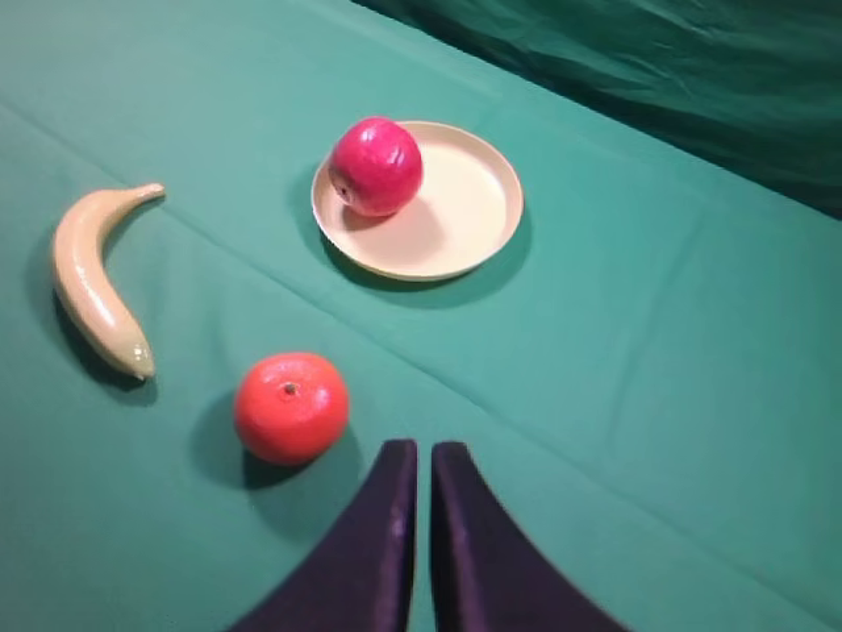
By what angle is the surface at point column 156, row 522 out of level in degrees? 0 deg.
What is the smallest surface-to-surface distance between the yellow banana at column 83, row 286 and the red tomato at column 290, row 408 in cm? 7.9 centimetres.
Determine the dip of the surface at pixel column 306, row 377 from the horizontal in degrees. 15 deg.
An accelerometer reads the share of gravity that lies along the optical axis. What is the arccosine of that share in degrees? 33 deg.
